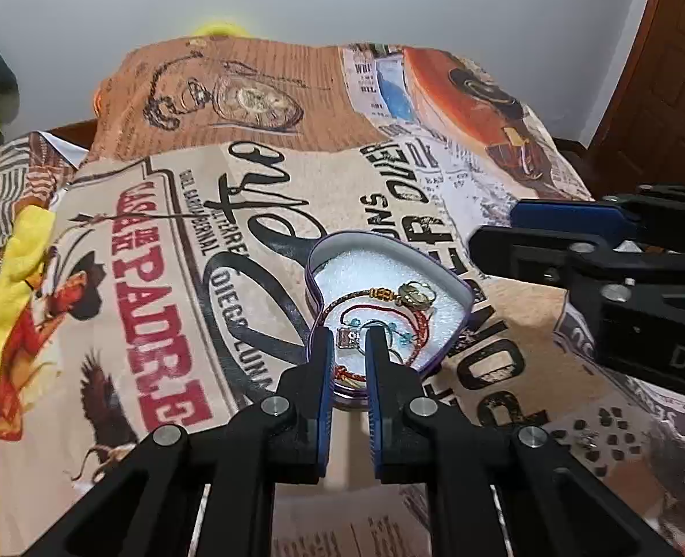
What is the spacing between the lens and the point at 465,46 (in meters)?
1.215

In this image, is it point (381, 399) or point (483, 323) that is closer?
point (381, 399)

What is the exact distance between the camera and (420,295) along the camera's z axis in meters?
0.206

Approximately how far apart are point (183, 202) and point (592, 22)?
6.793ft

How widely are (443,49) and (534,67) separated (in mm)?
549

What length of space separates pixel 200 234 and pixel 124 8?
4.027 ft

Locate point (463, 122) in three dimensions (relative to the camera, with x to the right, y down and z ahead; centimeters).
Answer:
(20.7, -26.5, 53.6)

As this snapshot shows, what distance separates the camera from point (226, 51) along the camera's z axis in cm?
49.5

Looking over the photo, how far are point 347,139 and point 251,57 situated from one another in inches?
11.27

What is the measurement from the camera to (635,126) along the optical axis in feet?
4.304

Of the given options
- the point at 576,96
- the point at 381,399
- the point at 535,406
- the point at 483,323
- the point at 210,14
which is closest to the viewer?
the point at 381,399

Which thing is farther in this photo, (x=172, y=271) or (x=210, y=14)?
(x=210, y=14)

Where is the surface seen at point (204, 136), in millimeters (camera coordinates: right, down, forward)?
(-156, -155, 350)

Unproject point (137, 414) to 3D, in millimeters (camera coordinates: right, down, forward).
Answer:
(-110, 75, 157)

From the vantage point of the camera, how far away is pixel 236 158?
32.8 cm

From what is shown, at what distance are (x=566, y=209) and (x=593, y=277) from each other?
0.192ft

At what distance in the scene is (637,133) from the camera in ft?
4.295

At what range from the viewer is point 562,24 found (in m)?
1.132

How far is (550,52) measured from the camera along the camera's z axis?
126.8 centimetres

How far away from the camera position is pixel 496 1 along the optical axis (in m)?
1.039

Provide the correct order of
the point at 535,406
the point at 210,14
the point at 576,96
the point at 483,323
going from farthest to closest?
1. the point at 576,96
2. the point at 210,14
3. the point at 483,323
4. the point at 535,406

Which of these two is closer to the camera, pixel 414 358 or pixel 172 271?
pixel 414 358

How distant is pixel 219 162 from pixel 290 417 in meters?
0.305
